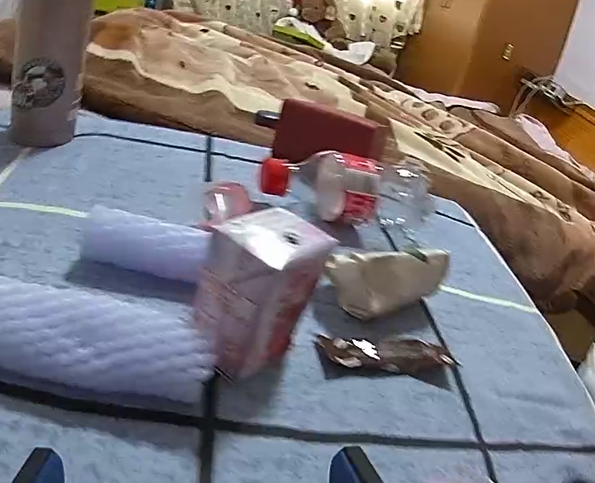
Out of pixel 230,311 and pixel 91,16, the one further from the camera is pixel 91,16.
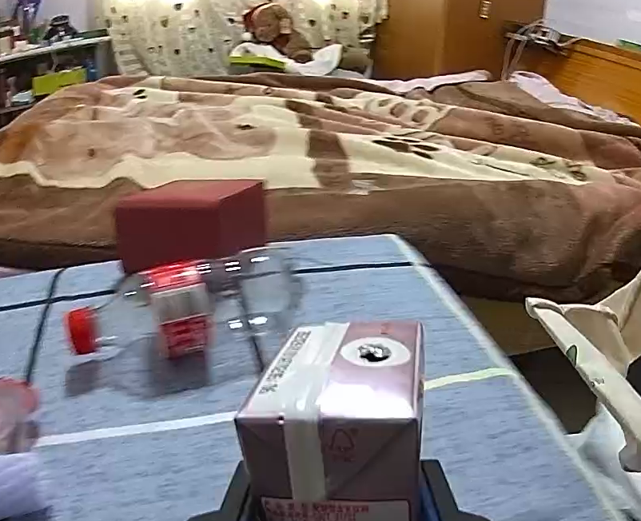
Out of pixel 148,219 and pixel 338,171, the one further from the camera is pixel 338,171.
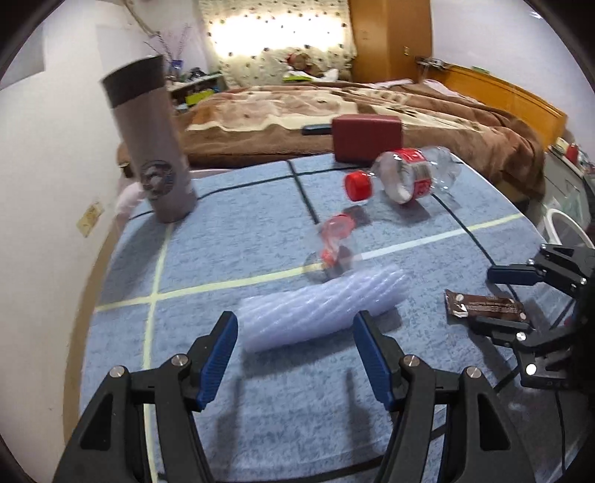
Out of pixel 340,427 and pixel 345,80, the one further from the camera is pixel 345,80.
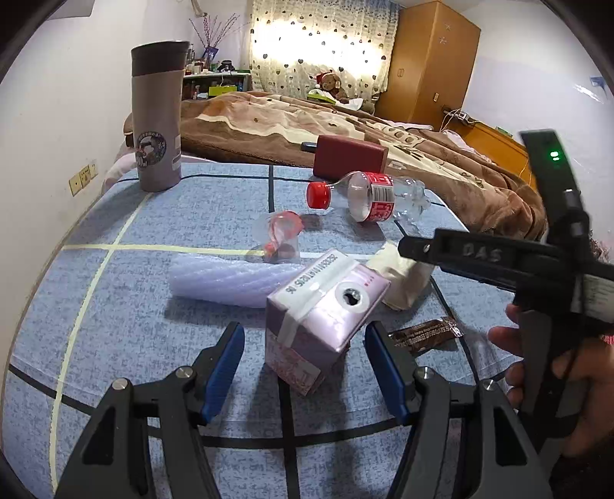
Out of pixel 325,412 and pixel 116,215, the one further from the camera is pixel 116,215.
